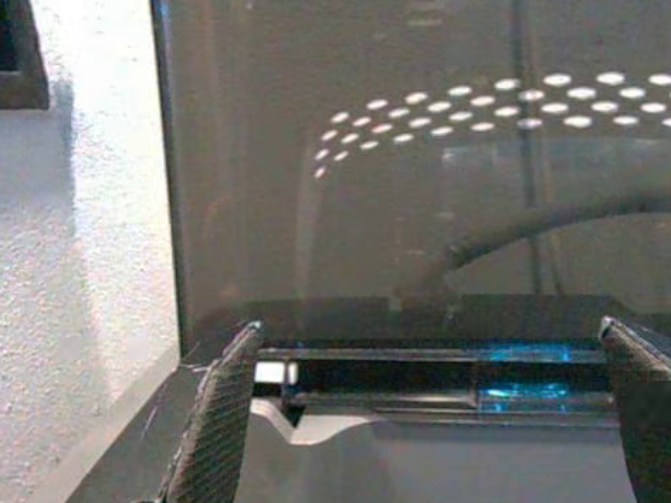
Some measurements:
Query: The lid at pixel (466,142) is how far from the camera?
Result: roughly 11.3 inches
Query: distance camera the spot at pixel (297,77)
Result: roughly 11.3 inches
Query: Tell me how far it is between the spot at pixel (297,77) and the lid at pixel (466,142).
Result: roughly 3.5 inches
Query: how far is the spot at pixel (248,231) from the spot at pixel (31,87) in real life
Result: roughly 9.4 inches
